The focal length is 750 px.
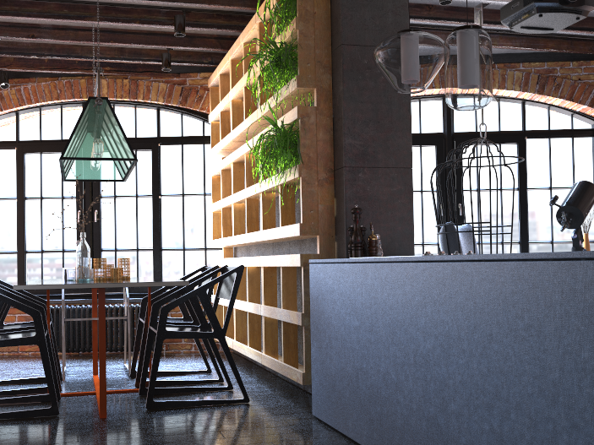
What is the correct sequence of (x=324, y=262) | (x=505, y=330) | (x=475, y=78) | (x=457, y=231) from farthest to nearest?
(x=457, y=231) > (x=324, y=262) > (x=475, y=78) > (x=505, y=330)

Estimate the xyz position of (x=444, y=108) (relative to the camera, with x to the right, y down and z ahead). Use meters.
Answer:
(1.42, -1.10, 7.34)

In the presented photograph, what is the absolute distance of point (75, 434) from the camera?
3623mm

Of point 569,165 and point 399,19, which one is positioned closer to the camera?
point 399,19

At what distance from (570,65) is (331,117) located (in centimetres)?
377

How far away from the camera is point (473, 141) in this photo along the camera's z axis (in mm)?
5696

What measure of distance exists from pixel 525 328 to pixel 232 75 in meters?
4.34

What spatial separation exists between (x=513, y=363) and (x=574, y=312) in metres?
0.33

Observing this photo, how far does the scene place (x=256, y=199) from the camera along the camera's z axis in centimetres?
553

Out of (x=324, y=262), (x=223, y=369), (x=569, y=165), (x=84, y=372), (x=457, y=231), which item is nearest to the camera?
(x=324, y=262)

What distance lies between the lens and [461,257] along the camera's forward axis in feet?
8.03

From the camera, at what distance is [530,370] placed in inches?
82.0

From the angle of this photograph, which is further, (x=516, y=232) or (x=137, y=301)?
(x=516, y=232)

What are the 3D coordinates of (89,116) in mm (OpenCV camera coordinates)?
(-1248, -638, 4477)

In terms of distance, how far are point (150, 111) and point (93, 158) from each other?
40910mm

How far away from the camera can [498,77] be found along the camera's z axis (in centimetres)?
705

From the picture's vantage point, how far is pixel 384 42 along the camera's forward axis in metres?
3.66

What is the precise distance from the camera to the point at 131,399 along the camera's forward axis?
4.55 m

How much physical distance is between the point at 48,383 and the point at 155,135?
41.2 meters

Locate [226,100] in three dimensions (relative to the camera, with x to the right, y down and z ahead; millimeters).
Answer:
(-581, -993, 6135)

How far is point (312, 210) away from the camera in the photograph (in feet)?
13.8

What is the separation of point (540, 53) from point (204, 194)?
3381 mm
